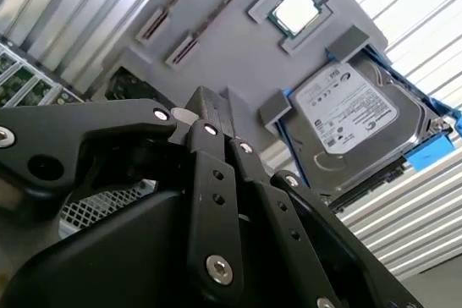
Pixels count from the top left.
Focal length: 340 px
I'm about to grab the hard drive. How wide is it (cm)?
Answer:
10.2 cm
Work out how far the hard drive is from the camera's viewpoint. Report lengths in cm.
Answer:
26.6 cm
